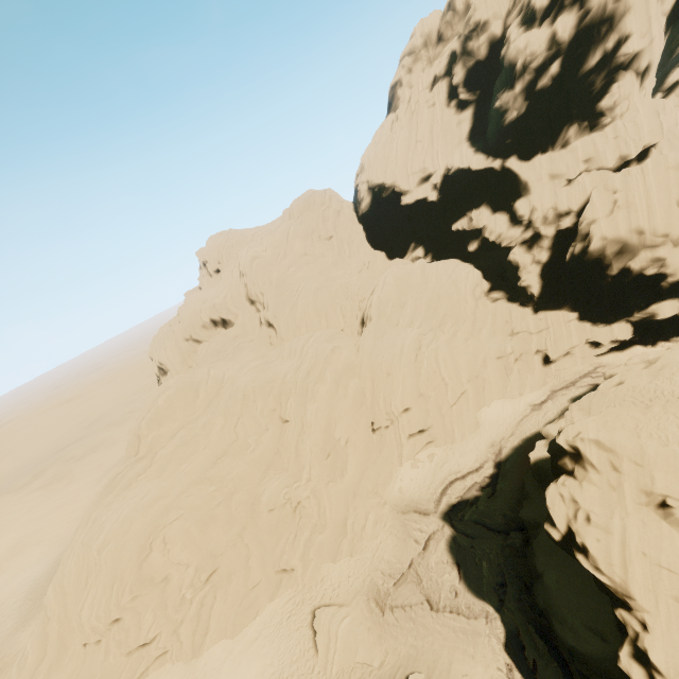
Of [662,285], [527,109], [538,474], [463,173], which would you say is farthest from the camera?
[463,173]

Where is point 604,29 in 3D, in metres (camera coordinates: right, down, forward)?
(20.88, -24.48, 26.78)

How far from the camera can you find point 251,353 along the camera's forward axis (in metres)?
41.1

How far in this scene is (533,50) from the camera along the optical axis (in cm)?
3027

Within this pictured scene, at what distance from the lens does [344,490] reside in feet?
96.6

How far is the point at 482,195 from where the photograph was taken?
39281 millimetres

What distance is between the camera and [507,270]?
3906 centimetres

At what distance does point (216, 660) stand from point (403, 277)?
38554mm

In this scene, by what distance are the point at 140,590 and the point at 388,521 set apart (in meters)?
18.5

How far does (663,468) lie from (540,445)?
34.6 ft

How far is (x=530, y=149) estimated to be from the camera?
34.3 m

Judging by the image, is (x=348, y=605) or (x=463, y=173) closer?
(x=348, y=605)

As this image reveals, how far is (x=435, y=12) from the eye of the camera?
4388cm

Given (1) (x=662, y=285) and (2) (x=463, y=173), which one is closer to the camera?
(1) (x=662, y=285)

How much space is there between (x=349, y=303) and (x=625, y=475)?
34.6 metres

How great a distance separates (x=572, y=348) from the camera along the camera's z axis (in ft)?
115

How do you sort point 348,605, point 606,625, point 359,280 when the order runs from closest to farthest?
point 606,625 → point 348,605 → point 359,280

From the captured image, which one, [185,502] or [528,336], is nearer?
[185,502]

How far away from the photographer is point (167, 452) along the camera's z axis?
29688 mm

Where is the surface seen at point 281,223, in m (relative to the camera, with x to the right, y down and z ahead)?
(-9.51, -19.10, 55.81)

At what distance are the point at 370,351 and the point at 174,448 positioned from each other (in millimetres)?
20338

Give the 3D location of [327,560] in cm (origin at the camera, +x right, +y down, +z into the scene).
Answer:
(-97, 1754, 2692)

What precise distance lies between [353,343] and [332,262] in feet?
59.0
